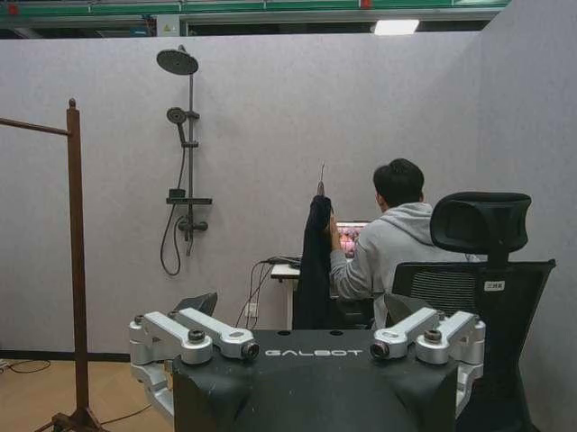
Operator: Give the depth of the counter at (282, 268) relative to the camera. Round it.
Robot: Roughly 1.9 m.
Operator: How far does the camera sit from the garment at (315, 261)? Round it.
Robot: Roughly 1.3 m.
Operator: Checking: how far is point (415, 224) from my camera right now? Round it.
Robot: Roughly 1.2 m.
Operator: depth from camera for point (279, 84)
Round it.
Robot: Roughly 2.3 m.
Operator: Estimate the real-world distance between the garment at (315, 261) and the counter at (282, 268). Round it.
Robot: Roughly 0.7 m.
